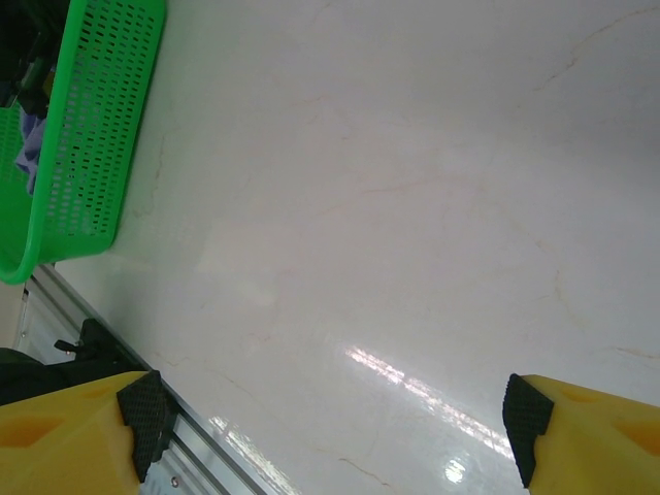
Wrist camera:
Q: Which half of a mirrored copy of this photo contains the metal rail at (196, 433), left or right? Format: JSON
A: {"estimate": "right"}
Q: If the next step is grabbing the metal rail at (196, 433), which way, left or right in the camera image, should the gripper head? Format: JSON
A: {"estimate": "left"}
